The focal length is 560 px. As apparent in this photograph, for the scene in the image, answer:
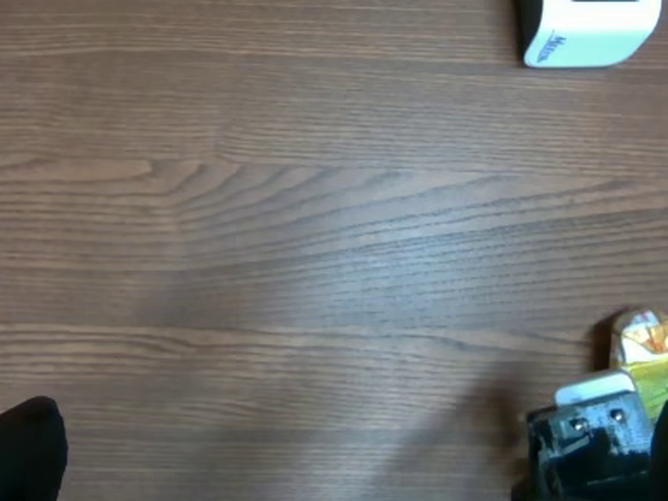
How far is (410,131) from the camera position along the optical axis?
43.1 centimetres

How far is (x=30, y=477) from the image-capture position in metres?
0.09

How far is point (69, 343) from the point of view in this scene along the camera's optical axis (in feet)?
1.32

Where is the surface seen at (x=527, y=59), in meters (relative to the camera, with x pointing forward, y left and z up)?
(0.429, -0.152, 0.150)

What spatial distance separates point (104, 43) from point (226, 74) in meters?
0.10

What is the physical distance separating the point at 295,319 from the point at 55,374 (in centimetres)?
17.2

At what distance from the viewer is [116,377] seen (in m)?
0.40

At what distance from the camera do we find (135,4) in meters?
0.43

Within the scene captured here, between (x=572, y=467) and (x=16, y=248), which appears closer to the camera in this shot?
(x=572, y=467)

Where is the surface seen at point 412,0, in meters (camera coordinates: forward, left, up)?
(0.443, -0.063, 0.202)

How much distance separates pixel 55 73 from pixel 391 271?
0.966 ft

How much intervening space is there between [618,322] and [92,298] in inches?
15.21

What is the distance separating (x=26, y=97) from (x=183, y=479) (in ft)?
0.99

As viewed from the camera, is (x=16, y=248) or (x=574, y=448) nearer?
(x=574, y=448)

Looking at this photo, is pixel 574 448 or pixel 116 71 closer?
pixel 574 448

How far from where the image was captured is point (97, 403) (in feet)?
1.31

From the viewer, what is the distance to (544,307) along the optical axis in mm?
420

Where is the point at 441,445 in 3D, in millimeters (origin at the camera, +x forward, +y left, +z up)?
(406, -78, -140)

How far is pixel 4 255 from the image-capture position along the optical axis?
15.99 inches

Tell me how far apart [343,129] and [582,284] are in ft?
0.72

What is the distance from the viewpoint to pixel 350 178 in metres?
0.42
